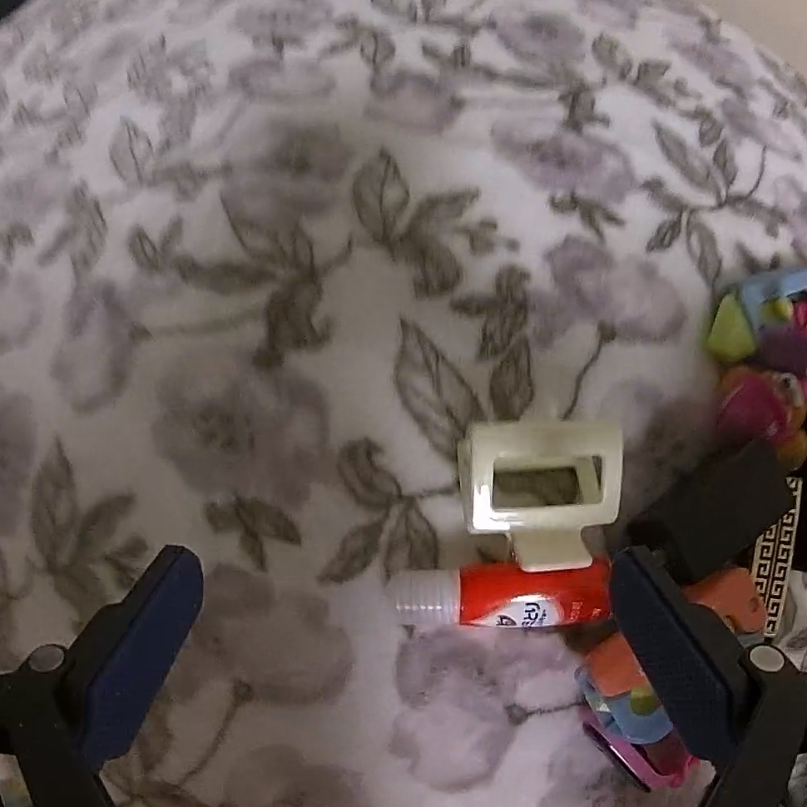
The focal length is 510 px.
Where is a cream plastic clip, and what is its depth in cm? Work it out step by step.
Location: (568, 451)
Edge pixels: (540, 423), (540, 571)
Size in pixels = 571 − 423 = 148 px
True size ≈ 4.5 cm
Distance = focal length × true size / size in pixels = 510 × 4.5 / 148 = 15.5 cm
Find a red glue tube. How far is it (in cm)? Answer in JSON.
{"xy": [503, 593], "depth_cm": 14.9}
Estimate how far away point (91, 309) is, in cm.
19.7
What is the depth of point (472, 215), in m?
0.209
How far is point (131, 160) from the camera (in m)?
0.221
